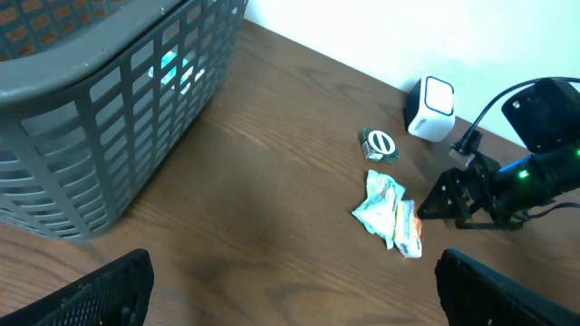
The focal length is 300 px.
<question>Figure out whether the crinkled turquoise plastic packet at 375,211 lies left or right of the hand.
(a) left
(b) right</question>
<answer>b</answer>
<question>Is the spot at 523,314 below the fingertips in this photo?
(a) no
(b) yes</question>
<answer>b</answer>
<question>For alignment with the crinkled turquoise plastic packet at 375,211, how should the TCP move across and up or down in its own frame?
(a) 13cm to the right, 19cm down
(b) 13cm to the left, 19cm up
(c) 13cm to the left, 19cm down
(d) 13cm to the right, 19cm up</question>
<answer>a</answer>
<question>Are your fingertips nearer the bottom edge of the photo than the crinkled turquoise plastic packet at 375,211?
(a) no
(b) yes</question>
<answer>b</answer>
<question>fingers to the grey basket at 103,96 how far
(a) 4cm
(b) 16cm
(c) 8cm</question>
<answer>b</answer>
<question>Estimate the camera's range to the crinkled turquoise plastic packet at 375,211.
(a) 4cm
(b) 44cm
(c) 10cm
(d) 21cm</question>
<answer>b</answer>
